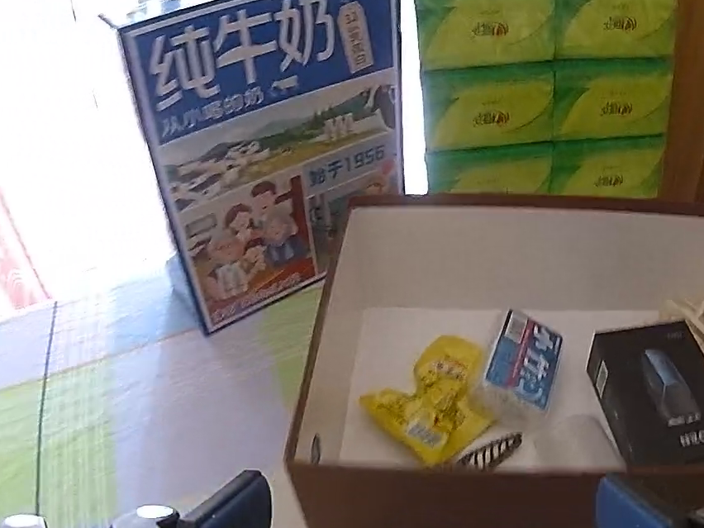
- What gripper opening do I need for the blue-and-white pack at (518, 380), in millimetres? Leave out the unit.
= 52
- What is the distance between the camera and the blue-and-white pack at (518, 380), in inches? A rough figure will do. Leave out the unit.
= 17
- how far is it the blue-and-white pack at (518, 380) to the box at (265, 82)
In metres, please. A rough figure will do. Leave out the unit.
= 0.29
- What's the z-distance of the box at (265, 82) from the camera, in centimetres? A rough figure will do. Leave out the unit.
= 42
